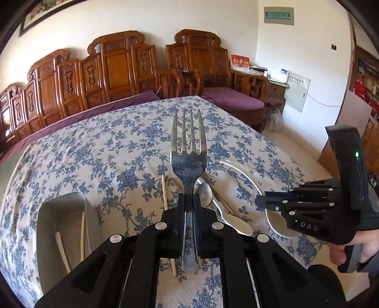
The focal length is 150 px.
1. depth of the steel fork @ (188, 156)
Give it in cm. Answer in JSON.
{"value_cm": 12.4}
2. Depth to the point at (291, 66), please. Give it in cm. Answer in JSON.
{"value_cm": 108.6}
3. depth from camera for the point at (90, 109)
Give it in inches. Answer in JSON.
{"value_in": 36.6}
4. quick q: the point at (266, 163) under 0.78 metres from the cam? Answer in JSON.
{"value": true}
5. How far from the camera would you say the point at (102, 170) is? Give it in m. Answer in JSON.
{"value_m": 0.303}
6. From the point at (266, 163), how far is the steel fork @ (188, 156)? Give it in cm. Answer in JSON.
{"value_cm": 29.1}
